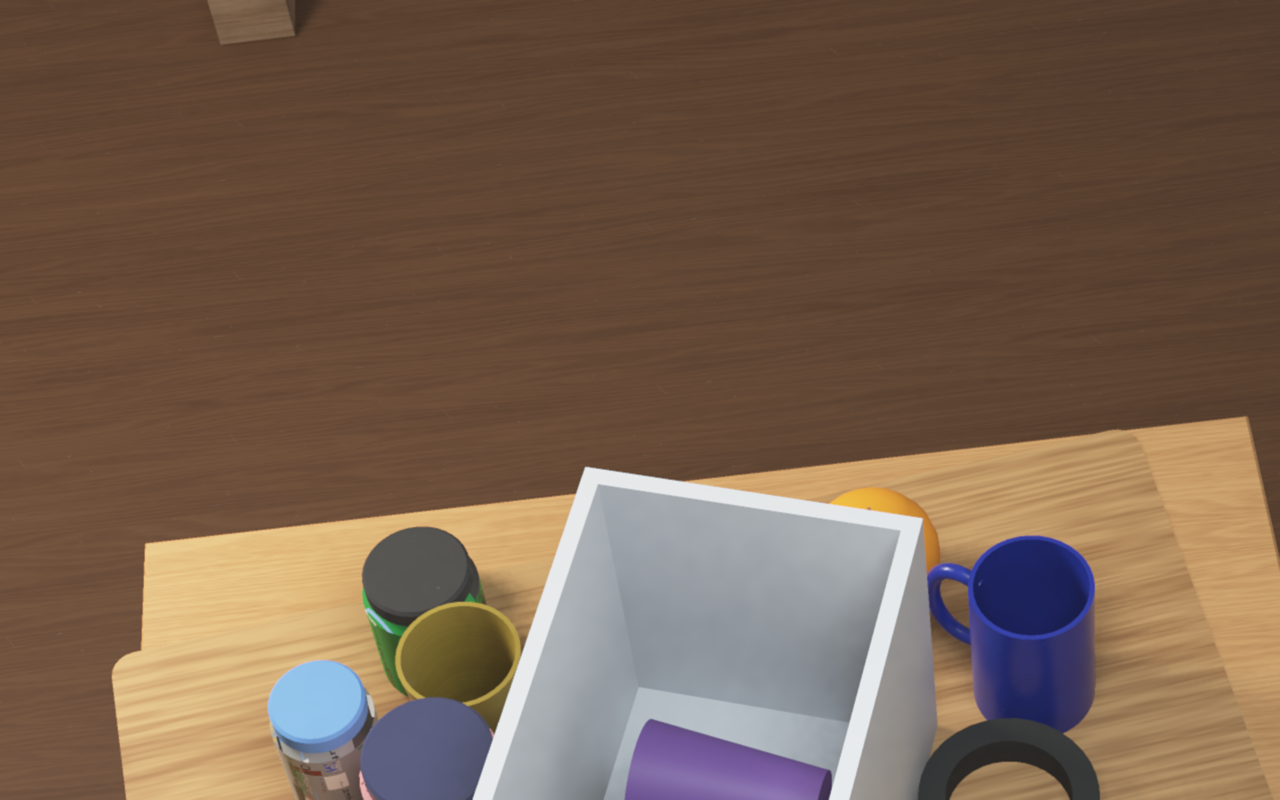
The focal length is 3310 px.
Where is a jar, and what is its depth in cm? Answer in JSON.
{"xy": [321, 729], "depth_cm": 198.2}
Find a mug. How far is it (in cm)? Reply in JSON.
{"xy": [1026, 604], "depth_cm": 204.7}
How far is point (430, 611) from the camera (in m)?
2.008
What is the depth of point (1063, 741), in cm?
200.4
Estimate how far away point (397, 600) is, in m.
2.029
